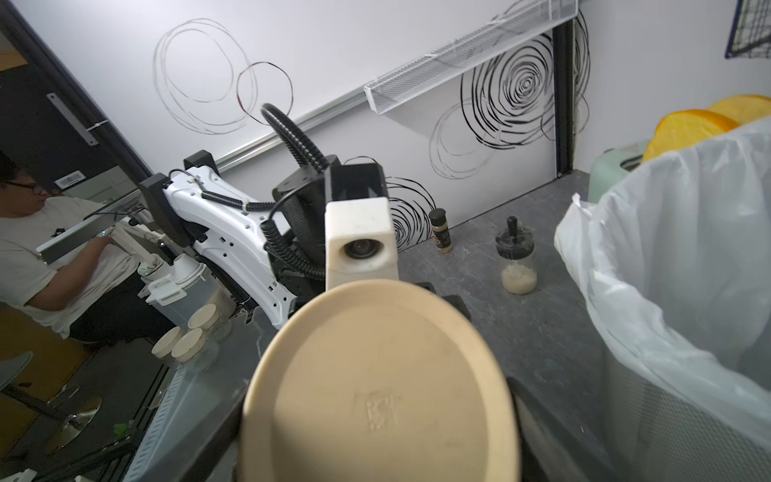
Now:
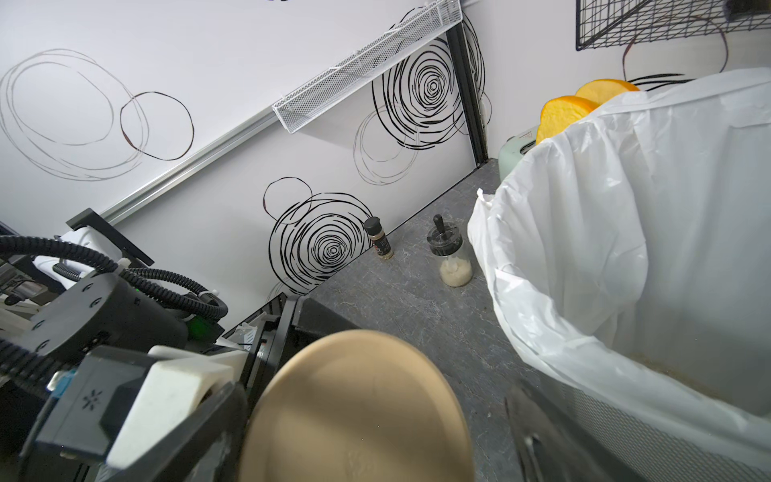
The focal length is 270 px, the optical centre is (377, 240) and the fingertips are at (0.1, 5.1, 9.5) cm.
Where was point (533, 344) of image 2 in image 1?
[633, 348]
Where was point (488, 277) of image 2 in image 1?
[581, 279]
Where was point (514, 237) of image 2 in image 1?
[616, 246]
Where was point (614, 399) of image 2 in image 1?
[721, 416]
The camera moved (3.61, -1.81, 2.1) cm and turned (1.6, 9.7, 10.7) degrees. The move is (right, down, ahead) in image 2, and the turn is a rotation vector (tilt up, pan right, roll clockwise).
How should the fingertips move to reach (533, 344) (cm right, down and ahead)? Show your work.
Same point in image 1: (633, 348)
Lens distortion: small
Without the rotation = (633, 348) rotated by (-1.6, -9.7, -10.7) degrees = (573, 302)
Parallax in y = 302 - 344 = -42 px
Pixels from centre = 302 - 240 = 62 px
Depth = (focal length × move down - pixels from centre × move ahead) / parallax = (270 × (-1.81) - 62 × 2.1) / (-42) = (-488.7 - 130.2) / (-42) = -618.9 / (-42) = 14.7 cm
Right of the camera ≈ 8.5 cm
Down from the camera ≈ 5.3 cm
From the fingertips = (right, down, depth) - fingertips = (8.5, 5.3, 14.7) - (0.1, 5.1, 9.5) = (8.4, 0.2, 5.2) cm
Between the fingers? no
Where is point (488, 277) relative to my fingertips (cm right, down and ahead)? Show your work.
Same point in image 1: (581, 279)
Lens distortion: small
Without the rotation = (581, 279) rotated by (-1.6, -9.7, -10.7) degrees = (521, 252)
Parallax in x = 521 - 488 = 33 px
Pixels from centre = 521 - 377 = 144 px
Depth = (focal length × move right - pixels from centre × move ahead) / parallax = (270 × 3.61 - 144 × 2.1) / 33 = (974.7 - 302.4) / 33 = 672.3 / 33 = 20.4 cm
Right of the camera ≈ 8.4 cm
Down from the camera ≈ 2.6 cm
From the fingertips = (right, down, depth) - fingertips = (8.4, 2.6, 20.4) - (0.1, 5.1, 9.5) = (8.3, -2.5, 10.9) cm
Between the fingers? no
